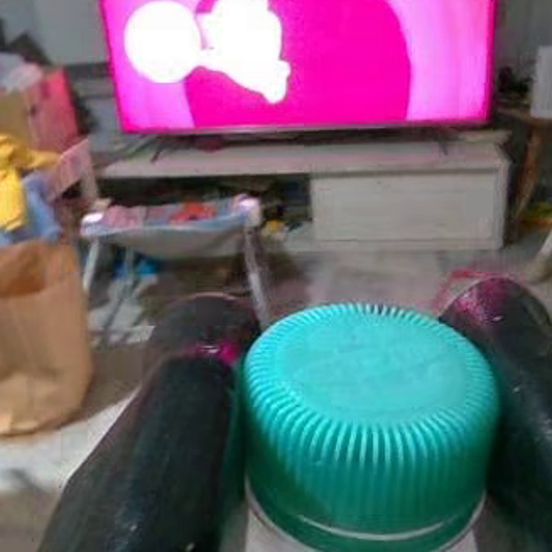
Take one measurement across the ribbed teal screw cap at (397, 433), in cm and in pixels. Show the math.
Real span ~ 2.6 cm
Edges: (247, 433), (493, 433)
Apparent span = 493 - 247 = 246 px
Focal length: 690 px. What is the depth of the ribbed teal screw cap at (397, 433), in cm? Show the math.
Distance = focal length * real span / apparent span = 690 * 2.6 / 246 = 7.3 cm
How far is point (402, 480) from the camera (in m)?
0.067
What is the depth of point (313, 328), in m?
0.086
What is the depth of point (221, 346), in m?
0.080
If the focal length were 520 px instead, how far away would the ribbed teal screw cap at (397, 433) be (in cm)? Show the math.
Distance = focal length * real span / apparent span = 520 * 2.6 / 246 = 5.5 cm
